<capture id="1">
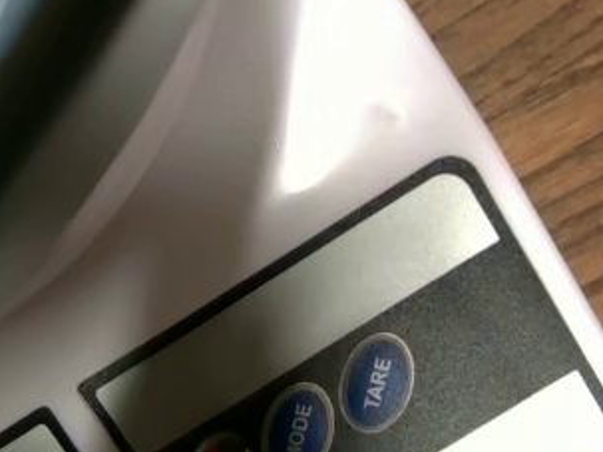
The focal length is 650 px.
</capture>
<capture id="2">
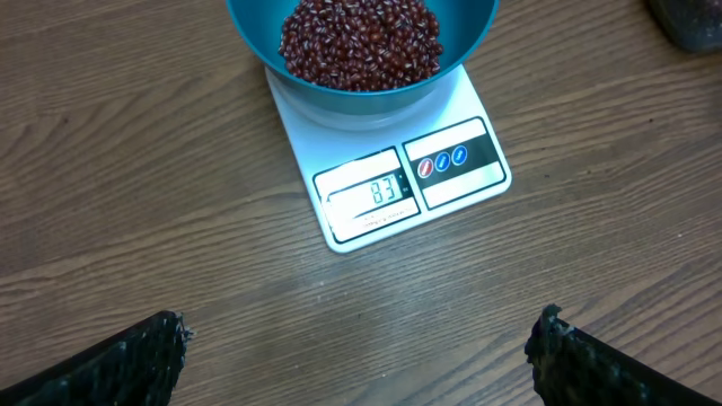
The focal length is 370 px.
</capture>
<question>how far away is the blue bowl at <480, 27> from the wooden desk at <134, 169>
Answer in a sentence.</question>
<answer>The wooden desk at <134, 169> and the blue bowl at <480, 27> are 28.0 cm apart.</answer>
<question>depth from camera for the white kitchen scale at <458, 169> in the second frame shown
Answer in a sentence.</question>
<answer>The distance from the camera to the white kitchen scale at <458, 169> in the second frame shown is 28.2 cm.</answer>
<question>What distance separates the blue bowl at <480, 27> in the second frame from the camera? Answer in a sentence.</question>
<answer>Judging by eye, the blue bowl at <480, 27> in the second frame is 22.1 cm from the camera.</answer>
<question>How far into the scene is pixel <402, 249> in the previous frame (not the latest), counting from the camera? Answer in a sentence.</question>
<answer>From the lens, pixel <402, 249> in the previous frame (not the latest) is about 9.9 cm away.</answer>
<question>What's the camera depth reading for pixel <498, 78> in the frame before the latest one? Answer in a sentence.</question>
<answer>Judging by eye, pixel <498, 78> in the frame before the latest one is 12.3 cm from the camera.</answer>
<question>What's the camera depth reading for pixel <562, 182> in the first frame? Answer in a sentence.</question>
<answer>Looking through the camera, pixel <562, 182> in the first frame is about 12.2 cm away.</answer>
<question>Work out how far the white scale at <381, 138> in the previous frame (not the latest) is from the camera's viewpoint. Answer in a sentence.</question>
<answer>Along the camera's viewing axis, the white scale at <381, 138> in the previous frame (not the latest) is 9.9 cm out.</answer>
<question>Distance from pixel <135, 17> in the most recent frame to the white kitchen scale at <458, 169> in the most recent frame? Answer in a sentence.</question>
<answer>The distance of the white kitchen scale at <458, 169> in the most recent frame from pixel <135, 17> in the most recent frame is about 31.9 cm.</answer>
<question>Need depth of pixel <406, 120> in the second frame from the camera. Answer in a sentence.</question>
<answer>Seen from the camera, pixel <406, 120> in the second frame lies at a depth of 28.4 cm.</answer>
